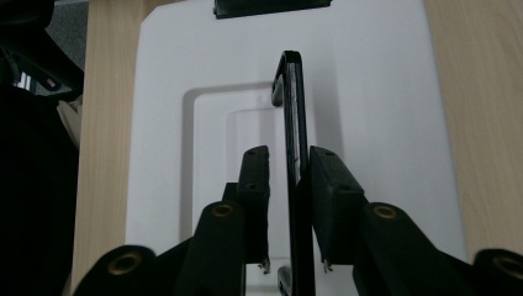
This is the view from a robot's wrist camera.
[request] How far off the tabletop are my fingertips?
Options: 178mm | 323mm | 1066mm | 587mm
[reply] 178mm
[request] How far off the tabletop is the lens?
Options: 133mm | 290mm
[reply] 290mm
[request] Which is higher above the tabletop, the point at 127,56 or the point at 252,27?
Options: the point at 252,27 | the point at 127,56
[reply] the point at 252,27
